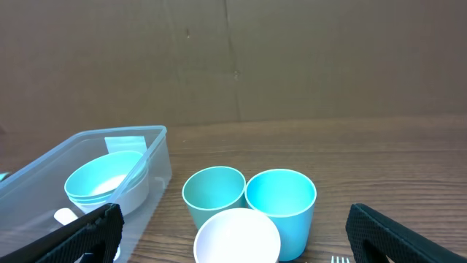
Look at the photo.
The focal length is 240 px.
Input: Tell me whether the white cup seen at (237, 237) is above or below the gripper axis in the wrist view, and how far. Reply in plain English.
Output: It's 4.2 inches down.
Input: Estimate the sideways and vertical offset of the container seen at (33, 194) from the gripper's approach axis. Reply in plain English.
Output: It's 11.7 inches to the left and 6.3 inches down in the gripper's frame.
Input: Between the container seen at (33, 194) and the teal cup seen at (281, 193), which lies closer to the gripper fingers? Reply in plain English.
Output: Pretty sure it's the teal cup.
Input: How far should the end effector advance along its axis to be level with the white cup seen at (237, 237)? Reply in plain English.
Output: The white cup seen at (237, 237): 3.3 inches.
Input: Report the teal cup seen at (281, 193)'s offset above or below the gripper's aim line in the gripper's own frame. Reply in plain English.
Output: For the arm to point straight at the teal cup seen at (281, 193), its up/down shift in the gripper frame is 4.8 inches down.
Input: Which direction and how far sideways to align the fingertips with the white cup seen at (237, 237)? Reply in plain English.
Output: My estimate is 0.2 inches to the right.
